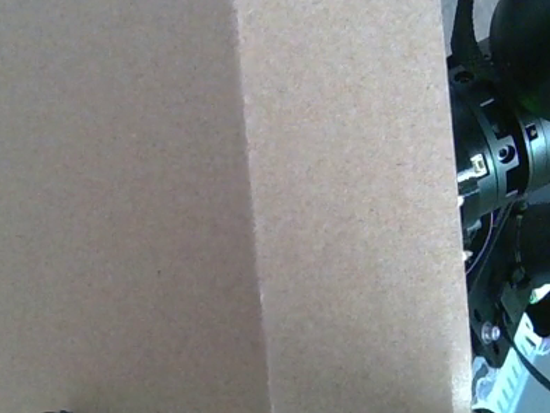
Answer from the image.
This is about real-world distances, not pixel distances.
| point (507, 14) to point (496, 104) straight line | 1.3in |
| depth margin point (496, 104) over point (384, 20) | 3.7in |
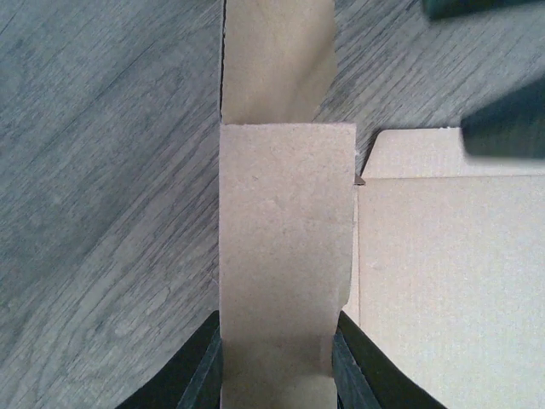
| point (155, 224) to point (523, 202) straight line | 8.7in |
